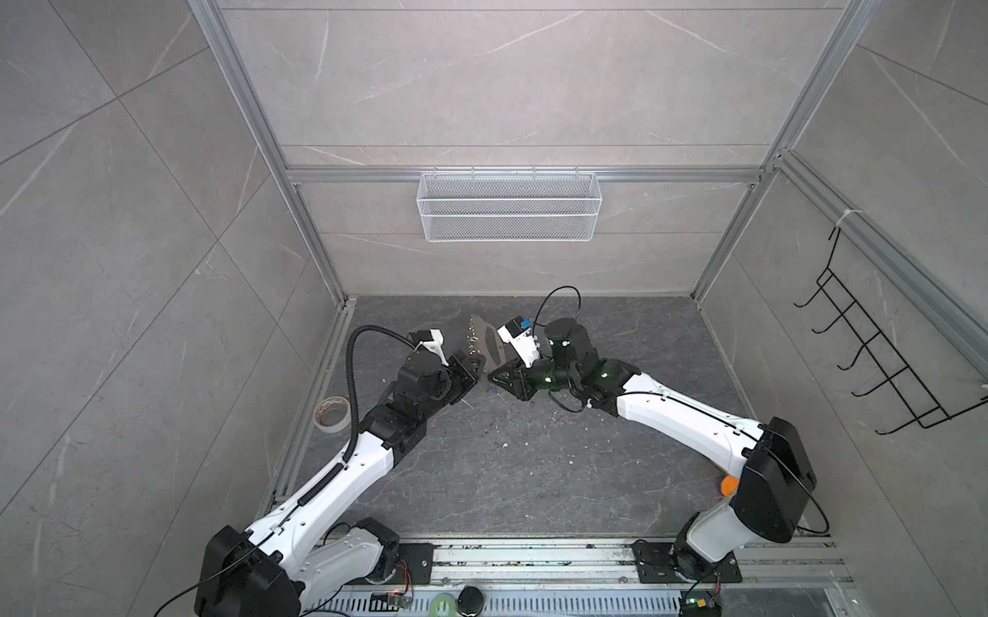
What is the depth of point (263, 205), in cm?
86.9
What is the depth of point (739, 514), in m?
0.48
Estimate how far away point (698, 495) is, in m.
0.84
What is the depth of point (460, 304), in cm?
120.6
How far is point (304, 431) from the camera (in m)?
0.96
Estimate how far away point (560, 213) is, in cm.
89.7
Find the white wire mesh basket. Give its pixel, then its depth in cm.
(547, 211), 89.7 cm
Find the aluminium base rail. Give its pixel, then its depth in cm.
(427, 578), 73.5 cm
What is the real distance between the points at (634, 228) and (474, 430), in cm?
71.2
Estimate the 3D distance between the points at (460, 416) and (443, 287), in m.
0.47
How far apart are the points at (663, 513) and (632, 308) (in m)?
0.61
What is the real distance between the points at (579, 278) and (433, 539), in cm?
83.6
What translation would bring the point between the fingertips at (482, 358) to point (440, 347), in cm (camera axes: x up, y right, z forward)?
2.4, -7.8, -6.2
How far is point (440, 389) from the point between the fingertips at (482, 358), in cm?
17.7
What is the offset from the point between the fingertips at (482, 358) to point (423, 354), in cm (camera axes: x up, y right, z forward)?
2.0, -8.6, -17.6
